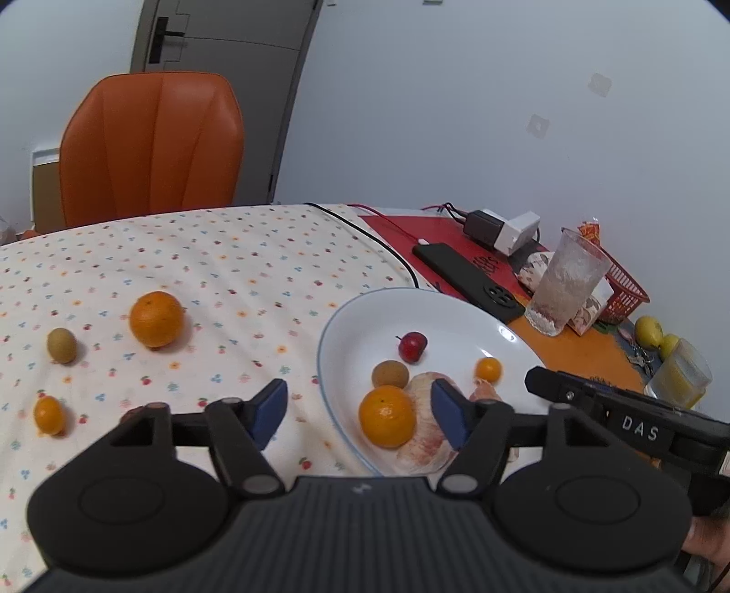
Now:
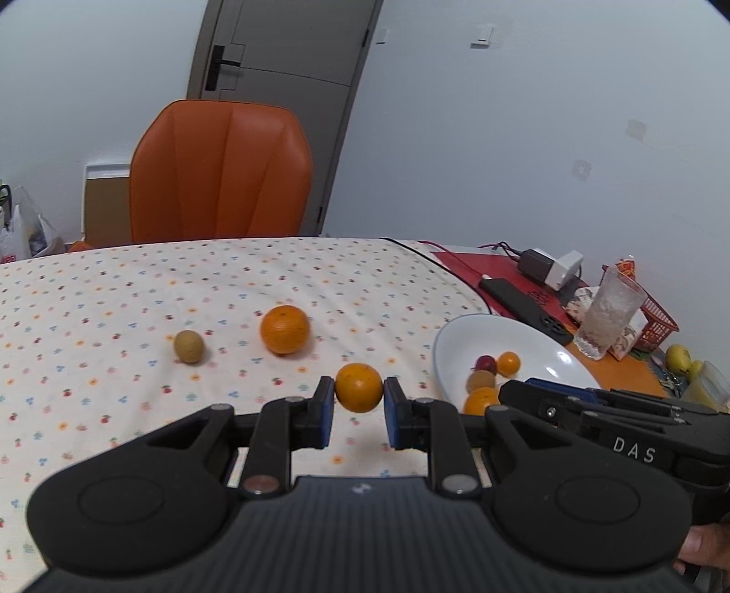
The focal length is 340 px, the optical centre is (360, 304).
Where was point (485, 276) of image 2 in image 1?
[421, 241]
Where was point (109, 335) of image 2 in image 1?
[2, 338]
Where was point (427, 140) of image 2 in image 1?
[375, 101]
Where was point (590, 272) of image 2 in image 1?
[548, 235]
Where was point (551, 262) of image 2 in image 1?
[501, 225]
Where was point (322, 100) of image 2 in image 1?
[270, 65]
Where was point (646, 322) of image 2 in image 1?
[612, 292]
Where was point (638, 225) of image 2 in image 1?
[602, 185]
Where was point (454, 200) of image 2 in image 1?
[403, 162]
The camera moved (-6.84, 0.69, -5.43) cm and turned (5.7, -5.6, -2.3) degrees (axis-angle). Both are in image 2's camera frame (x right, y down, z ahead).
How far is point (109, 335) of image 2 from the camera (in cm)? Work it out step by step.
Match in image 1: (2, 338)
Lens distortion: too large to triangulate
Estimated depth ≈ 24.3 cm
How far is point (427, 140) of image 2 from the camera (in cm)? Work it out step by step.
Match in image 1: (375, 101)
Lens distortion: too large to triangulate
Estimated depth ≈ 123.6 cm
